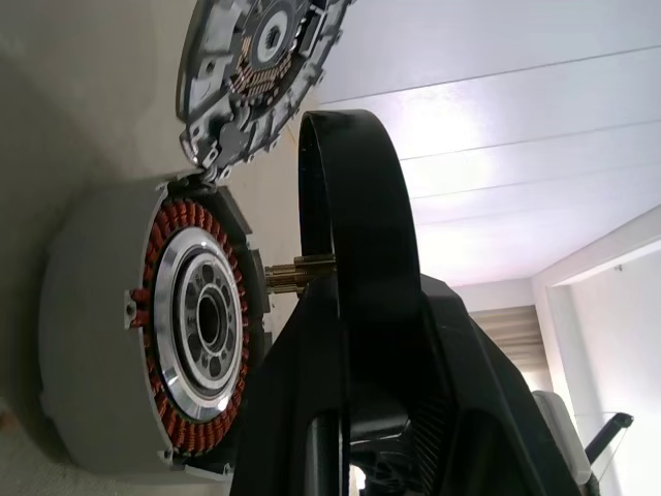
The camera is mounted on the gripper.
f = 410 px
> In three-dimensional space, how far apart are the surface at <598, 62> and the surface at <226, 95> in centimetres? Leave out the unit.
95.7
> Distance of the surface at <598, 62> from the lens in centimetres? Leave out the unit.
79.8
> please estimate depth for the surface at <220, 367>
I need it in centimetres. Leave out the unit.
13.2
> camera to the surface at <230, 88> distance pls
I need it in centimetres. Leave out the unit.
11.8
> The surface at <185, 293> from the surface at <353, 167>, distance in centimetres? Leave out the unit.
6.6
